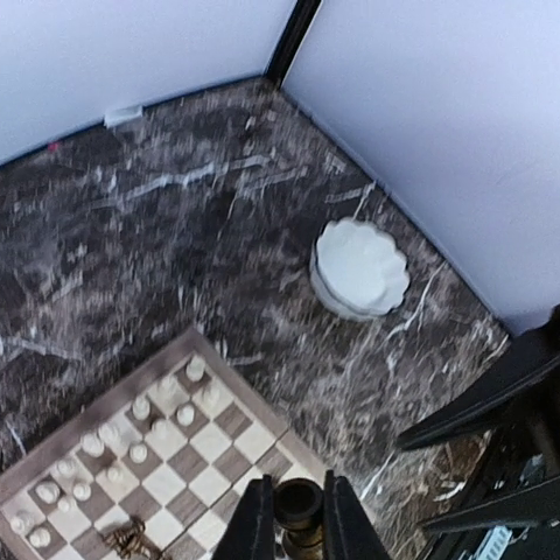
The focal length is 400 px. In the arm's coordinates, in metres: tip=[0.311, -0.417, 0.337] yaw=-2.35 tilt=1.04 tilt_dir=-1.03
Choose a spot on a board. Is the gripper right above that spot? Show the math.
Board: pixel (184, 484)
Going straight down, the gripper lands at: (299, 493)
Error right in the picture ≈ 0.004 m
Error up in the picture ≈ 0.017 m
Picture right, in the arm's axes = (cos(yaw), sin(yaw)) = (cos(-2.35), sin(-2.35)) = (-0.703, -0.711)
Picture up, in the arm's axes = (-sin(yaw), cos(yaw)) = (0.711, -0.703)
Move = error right × picture right + error up × picture up = 0.004 × (-0.703, -0.711) + 0.017 × (0.711, -0.703) = (0.009, -0.015) m
New position = tip + move = (0.311, -0.417) + (0.009, -0.015) = (0.320, -0.432) m
Distance to move = √(0.009² + (-0.015)²) = 0.017 m
Lined up (within 0.02 m)? 0.017 < 0.02, so yes
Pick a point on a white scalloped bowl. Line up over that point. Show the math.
White scalloped bowl: pixel (361, 267)
Going straight down, the gripper lands at: (299, 493)
Error right in the picture ≈ 0.202 m
Error up in the picture ≈ 0.289 m
Picture right, in the arm's axes = (cos(yaw), sin(yaw)) = (cos(-2.35), sin(-2.35)) = (-0.703, -0.711)
Picture up, in the arm's axes = (-sin(yaw), cos(yaw)) = (0.711, -0.703)
Move = error right × picture right + error up × picture up = 0.202 × (-0.703, -0.711) + 0.289 × (0.711, -0.703) = (0.063, -0.347) m
New position = tip + move = (0.311, -0.417) + (0.063, -0.347) = (0.374, -0.764) m
Distance to move = √(0.063² + (-0.347)²) = 0.353 m
Lined up to begin with (within 0.02 m)? 0.353 ≥ 0.02, so no
